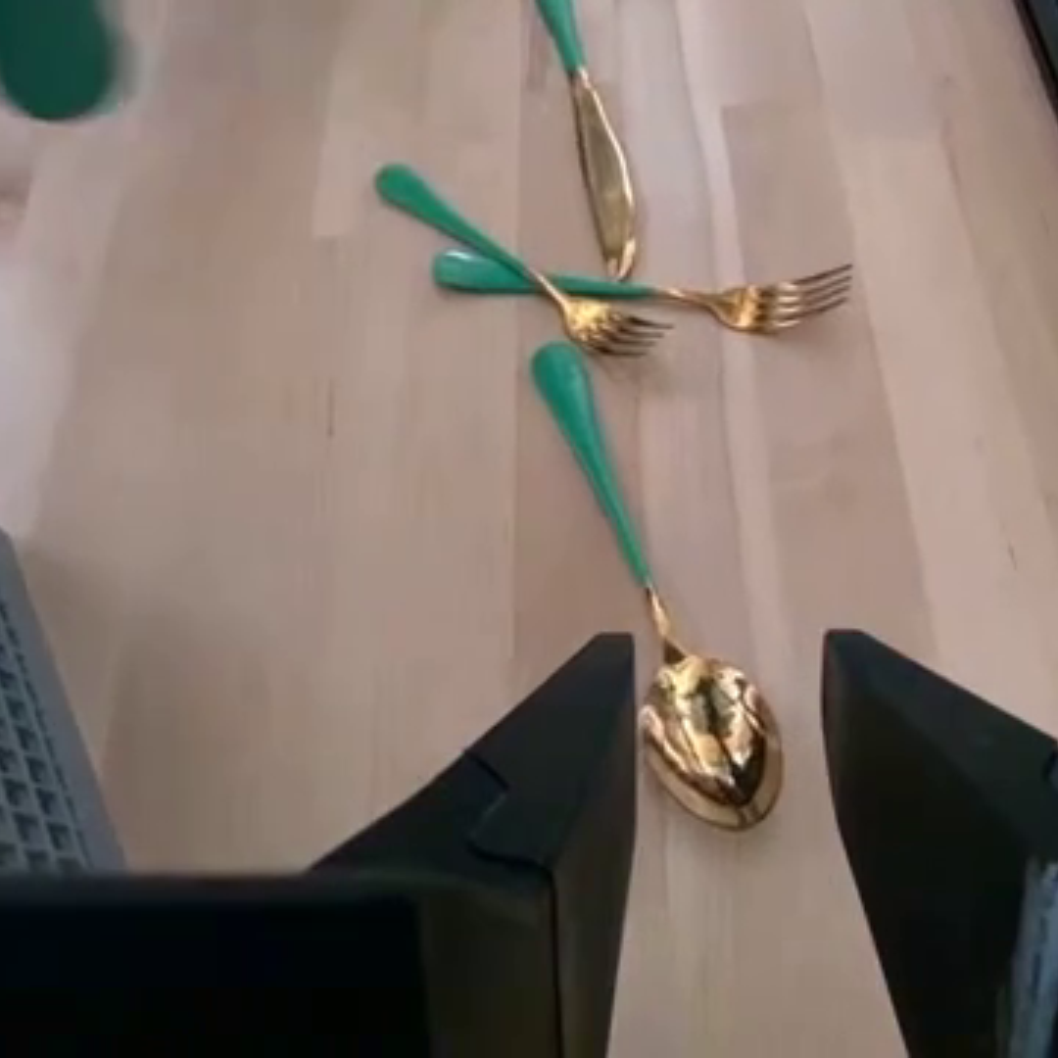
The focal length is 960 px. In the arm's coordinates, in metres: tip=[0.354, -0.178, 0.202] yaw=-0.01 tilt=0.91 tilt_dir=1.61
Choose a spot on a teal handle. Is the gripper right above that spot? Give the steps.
Teal handle: at (595, 468)
Where the gripper would land: (718, 943)
Error right in the picture ~ -0.039 m
Error up in the picture ~ 0.162 m
Picture right, in the arm's axes = (cos(yaw), sin(yaw)) = (cos(-0.01), sin(-0.01)) = (1.000, -0.010)
Picture up, in the arm's axes = (-sin(yaw), cos(yaw)) = (0.010, 1.000)
Move = error right * picture right + error up * picture up = -0.039 * (1.000, -0.010) + 0.162 * (0.010, 1.000) = (-0.037, 0.162) m
Goal = tip + move = (0.354, -0.178) + (-0.037, 0.162) = (0.317, -0.016) m
Length of the move = sqrt((-0.037)**2 + 0.162**2) = 0.166 m
Lined up (within 0.02 m)? 0.166 >= 0.02, so no
